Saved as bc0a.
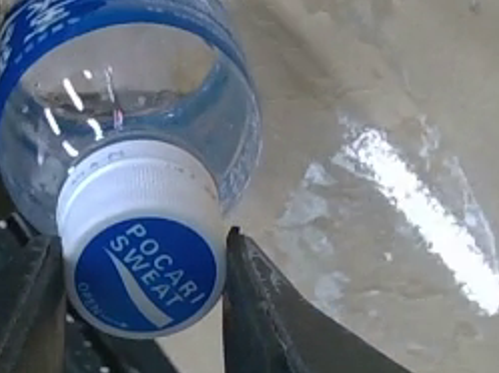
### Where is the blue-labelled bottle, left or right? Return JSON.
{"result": "left"}

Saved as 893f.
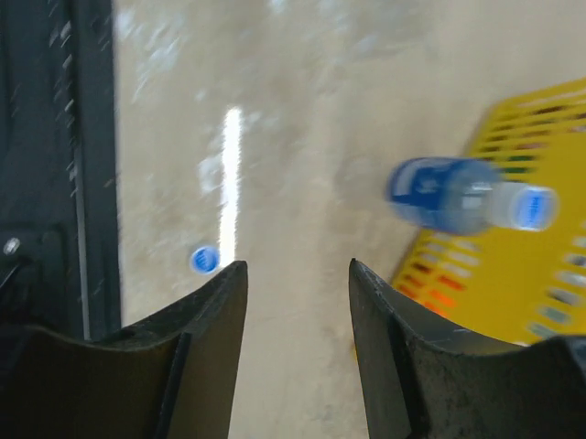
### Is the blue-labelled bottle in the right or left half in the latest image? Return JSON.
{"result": "right"}

